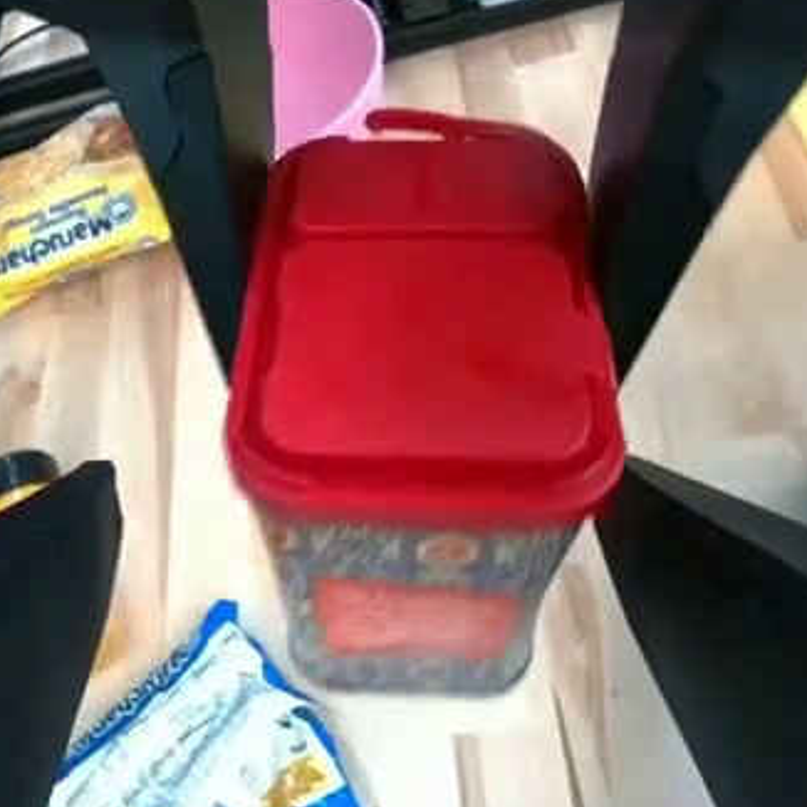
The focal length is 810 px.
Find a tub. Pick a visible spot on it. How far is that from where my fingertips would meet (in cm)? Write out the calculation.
Where the fingertips would meet: at (382, 505), depth ≈ 10.9 cm
Tub: at (419, 422), depth ≈ 9.1 cm
Forward = object depth - fingertip depth = 9.1 - 10.9 = -1.8 cm
Right of the fingertips ≈ 0.3 cm
Down from the fingertips ≈ -1.2 cm
Total distance = √(forward² + right² + down²) = √((-1.8)² + 0.3² + (-1.2)²) = 2.2 cm
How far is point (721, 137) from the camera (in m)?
0.092
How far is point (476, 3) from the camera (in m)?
0.506
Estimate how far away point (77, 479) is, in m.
0.100
